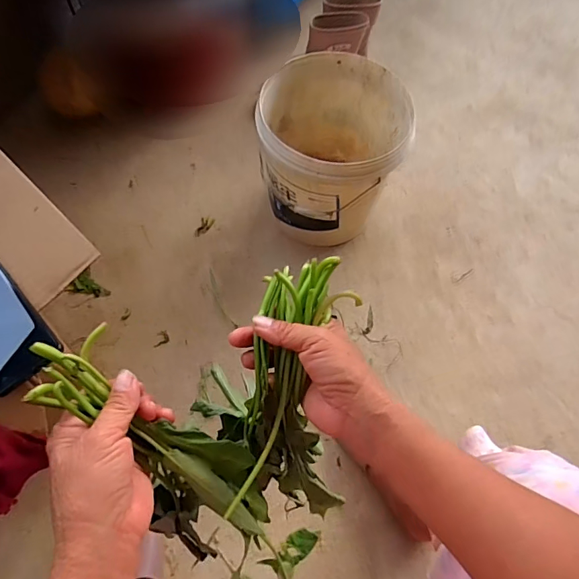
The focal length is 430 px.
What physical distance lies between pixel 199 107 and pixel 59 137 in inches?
12.35

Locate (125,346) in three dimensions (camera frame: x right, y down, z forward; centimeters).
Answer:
(-29.7, 10.4, 78.6)

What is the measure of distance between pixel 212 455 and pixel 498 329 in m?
0.685

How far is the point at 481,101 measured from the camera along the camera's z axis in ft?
3.549

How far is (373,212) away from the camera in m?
0.928

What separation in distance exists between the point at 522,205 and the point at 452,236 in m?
0.195

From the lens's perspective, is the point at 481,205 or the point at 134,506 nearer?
the point at 134,506

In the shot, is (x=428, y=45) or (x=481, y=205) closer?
(x=481, y=205)

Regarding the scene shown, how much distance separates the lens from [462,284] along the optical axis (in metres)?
0.875

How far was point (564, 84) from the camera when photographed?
1130 mm

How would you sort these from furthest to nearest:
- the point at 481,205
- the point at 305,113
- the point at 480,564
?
the point at 481,205 → the point at 305,113 → the point at 480,564

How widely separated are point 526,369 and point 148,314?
71.9 cm

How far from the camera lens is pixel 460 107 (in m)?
1.071

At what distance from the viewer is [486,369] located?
80.3 centimetres

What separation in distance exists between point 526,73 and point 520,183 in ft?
1.236

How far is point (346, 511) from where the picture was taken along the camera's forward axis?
69.1 cm

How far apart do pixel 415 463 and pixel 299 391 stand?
108 millimetres

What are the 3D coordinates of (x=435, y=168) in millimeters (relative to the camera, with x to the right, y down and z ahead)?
(336, -279, 995)

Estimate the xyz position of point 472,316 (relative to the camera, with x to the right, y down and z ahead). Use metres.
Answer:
(0.359, 0.052, 0.848)

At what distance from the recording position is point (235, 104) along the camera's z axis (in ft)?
3.348

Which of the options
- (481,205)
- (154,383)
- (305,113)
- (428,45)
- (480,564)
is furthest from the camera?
(428,45)

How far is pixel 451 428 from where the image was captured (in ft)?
2.491

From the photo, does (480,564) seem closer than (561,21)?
Yes
